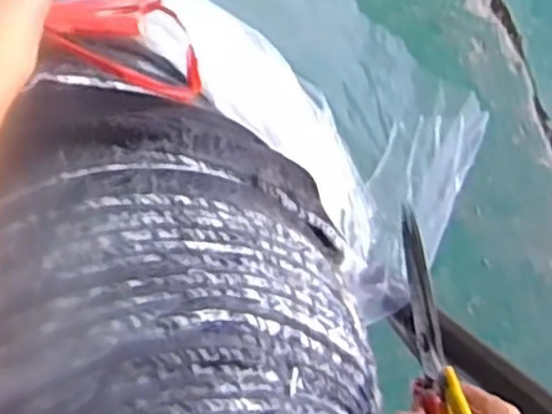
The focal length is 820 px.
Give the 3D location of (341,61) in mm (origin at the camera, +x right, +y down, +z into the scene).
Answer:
(62, -137, 780)

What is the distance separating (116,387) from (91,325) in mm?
31

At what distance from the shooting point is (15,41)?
18.68 inches

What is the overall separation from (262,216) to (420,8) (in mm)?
1462

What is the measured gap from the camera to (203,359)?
0.40 metres

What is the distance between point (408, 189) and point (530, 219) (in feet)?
3.46

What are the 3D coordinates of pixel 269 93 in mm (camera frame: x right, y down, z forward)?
(-6, -100, 736)

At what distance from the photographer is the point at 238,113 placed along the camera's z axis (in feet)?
2.34

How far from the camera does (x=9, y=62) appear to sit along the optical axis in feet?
1.52

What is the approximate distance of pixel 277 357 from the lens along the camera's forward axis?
43.5 centimetres

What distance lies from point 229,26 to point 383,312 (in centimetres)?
28.2

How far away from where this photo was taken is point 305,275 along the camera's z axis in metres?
0.48

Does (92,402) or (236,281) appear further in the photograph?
(236,281)

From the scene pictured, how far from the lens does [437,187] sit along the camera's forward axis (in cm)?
67.6

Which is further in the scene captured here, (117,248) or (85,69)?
(85,69)

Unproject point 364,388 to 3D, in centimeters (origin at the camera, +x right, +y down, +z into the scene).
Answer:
(5.4, 11.0, 48.9)

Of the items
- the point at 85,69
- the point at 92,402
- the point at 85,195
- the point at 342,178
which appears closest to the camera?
the point at 92,402

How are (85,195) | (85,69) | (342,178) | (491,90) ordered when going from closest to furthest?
(85,195), (85,69), (342,178), (491,90)

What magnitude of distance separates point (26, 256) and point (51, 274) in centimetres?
1.5

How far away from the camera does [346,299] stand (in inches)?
20.20

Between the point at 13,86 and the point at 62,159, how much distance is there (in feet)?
0.19

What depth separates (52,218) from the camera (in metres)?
0.41

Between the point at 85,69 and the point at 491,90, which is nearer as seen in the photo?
the point at 85,69
